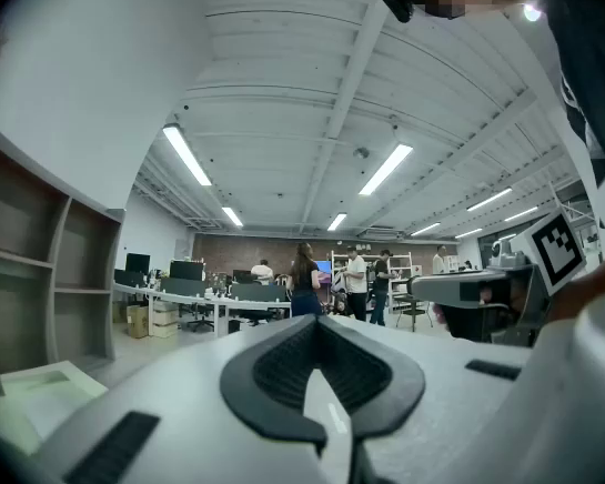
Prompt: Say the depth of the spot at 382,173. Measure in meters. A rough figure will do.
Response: Depth: 2.13 m.

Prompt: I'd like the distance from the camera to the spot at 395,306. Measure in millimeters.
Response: 3893 mm, roughly.

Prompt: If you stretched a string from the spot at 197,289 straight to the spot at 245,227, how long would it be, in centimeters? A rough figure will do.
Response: Close to 292 cm.

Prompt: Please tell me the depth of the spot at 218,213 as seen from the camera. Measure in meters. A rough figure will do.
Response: Approximately 4.56 m.

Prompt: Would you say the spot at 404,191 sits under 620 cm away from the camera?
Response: Yes.

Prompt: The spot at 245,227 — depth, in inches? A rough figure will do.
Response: Depth: 197 in.

